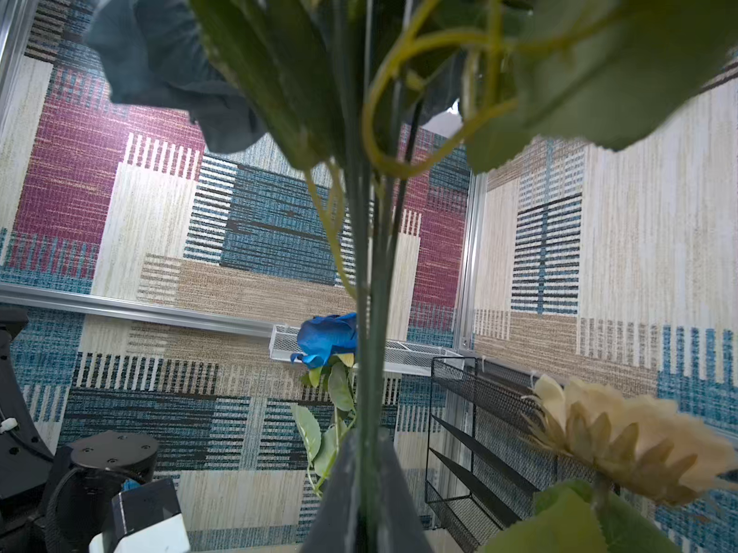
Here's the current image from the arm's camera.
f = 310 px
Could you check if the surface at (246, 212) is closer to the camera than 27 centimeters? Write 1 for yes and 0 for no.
0
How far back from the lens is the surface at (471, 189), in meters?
0.878 meters
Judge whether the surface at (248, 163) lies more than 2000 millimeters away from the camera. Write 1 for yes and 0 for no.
0
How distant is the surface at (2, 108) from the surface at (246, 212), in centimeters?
43.2 centimeters
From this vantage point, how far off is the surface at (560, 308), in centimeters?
59.8 centimeters
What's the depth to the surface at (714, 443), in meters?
0.132 meters
